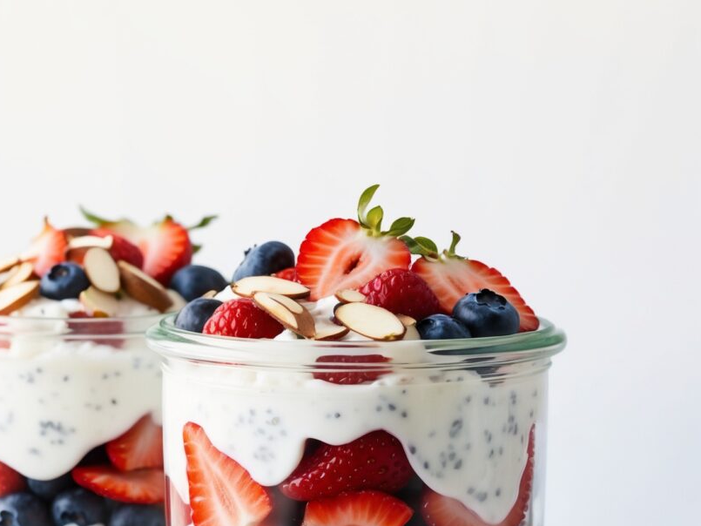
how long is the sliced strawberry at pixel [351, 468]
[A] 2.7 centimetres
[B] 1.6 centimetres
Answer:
A
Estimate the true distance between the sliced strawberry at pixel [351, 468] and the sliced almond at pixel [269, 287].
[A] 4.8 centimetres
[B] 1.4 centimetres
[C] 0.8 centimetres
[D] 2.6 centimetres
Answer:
A
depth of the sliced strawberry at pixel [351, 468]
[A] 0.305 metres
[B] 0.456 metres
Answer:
B
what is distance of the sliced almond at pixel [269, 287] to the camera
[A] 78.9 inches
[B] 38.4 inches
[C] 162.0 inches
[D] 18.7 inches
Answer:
D
